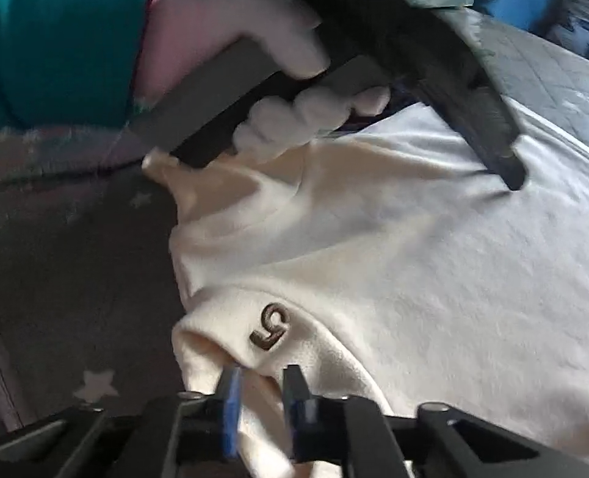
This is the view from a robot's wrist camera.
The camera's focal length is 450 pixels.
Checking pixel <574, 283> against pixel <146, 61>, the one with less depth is pixel <146, 61>.
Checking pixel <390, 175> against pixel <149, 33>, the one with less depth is pixel <149, 33>.
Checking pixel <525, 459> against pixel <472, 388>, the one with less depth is pixel <525, 459>.
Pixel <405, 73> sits 7.5 inches from the camera.
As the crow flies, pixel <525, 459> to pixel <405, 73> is 6.6 inches.
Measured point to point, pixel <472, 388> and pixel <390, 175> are 6.0 inches apart.
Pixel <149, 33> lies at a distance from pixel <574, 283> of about 10.4 inches.
